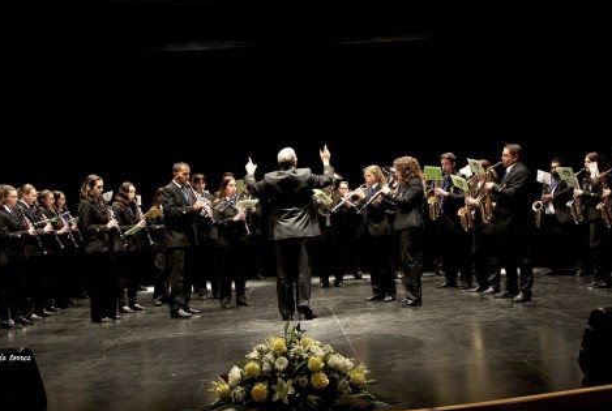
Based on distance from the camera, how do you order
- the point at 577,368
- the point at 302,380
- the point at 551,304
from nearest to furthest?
the point at 302,380 < the point at 577,368 < the point at 551,304

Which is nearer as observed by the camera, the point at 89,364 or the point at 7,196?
the point at 89,364

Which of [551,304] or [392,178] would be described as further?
[392,178]

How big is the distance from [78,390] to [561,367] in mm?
3118

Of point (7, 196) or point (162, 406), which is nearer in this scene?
point (162, 406)

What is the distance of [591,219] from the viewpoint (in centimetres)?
767

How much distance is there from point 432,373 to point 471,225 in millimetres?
4445

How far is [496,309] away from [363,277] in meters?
4.45

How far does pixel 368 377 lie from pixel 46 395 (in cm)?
200

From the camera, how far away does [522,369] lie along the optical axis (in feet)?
12.7

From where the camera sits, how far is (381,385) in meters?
3.69

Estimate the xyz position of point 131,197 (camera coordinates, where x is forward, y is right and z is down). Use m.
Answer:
(7.50, -2.16, -0.10)

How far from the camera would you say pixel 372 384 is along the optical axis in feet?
12.1

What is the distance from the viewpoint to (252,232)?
9.83 metres

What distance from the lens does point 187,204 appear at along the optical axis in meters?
6.82

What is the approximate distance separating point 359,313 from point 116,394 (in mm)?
3167

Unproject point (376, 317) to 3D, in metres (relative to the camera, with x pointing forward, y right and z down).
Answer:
(6.13, 0.71, 1.13)

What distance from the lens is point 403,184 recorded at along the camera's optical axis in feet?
22.5

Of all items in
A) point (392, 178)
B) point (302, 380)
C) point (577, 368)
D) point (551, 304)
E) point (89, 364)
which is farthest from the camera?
point (392, 178)

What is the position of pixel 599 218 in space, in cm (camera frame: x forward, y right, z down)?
(761, 367, 16)

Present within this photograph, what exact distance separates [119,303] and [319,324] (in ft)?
9.57

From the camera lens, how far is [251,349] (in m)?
4.90

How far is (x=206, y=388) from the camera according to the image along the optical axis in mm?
3835
